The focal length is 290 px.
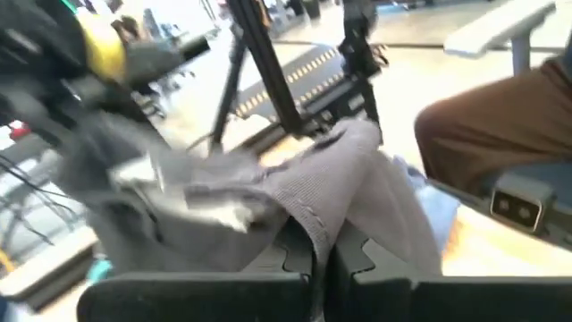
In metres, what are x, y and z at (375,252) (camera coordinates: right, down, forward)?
(0.020, 0.020, 0.065)

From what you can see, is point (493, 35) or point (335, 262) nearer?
point (335, 262)

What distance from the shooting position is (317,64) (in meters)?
3.107

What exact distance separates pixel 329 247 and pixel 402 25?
3703 millimetres

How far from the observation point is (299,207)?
0.251ft

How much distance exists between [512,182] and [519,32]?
0.510 meters

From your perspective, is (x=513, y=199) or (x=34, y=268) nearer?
(x=513, y=199)

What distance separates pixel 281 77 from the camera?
579 millimetres

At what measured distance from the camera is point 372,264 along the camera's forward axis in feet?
0.199

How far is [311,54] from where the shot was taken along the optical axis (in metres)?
3.469

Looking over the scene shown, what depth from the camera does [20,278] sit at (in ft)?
1.743

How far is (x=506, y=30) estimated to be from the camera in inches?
23.87

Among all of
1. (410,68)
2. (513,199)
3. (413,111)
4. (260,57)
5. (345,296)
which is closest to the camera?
(345,296)

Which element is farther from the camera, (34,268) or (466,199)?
(34,268)

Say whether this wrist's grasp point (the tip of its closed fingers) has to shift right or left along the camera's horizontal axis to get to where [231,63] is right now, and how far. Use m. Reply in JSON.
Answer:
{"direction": "left", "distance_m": 0.117}

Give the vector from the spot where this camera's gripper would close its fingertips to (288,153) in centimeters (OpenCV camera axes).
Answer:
(-1.1, -4.1, 47.8)

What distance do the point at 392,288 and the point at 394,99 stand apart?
2.203 metres

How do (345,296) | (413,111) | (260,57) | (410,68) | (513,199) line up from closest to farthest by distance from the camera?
(345,296), (513,199), (260,57), (413,111), (410,68)

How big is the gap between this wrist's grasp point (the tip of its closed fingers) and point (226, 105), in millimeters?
478

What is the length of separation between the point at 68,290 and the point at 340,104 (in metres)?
0.637

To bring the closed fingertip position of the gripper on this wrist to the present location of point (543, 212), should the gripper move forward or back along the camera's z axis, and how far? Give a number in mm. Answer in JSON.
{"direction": "forward", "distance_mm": 167}

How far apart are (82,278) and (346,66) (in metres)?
0.697

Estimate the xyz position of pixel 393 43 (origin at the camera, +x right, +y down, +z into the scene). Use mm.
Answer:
(1046, -1199, 2862)

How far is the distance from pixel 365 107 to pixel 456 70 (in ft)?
5.861

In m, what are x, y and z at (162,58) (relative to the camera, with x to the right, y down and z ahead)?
(-0.102, -0.085, 0.233)

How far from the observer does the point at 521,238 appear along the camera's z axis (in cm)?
30.7

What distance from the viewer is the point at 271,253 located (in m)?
0.065
